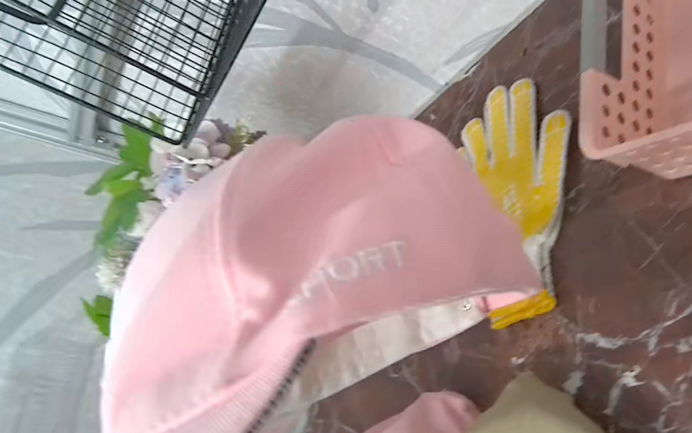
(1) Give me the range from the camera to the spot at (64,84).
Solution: approx. 0.792 m
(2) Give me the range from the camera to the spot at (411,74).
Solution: approx. 0.708 m
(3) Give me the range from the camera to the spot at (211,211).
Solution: approx. 0.185 m
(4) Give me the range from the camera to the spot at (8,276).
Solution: approx. 0.814 m
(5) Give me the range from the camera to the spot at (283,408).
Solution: approx. 0.159 m
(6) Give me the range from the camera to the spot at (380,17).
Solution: approx. 0.633 m
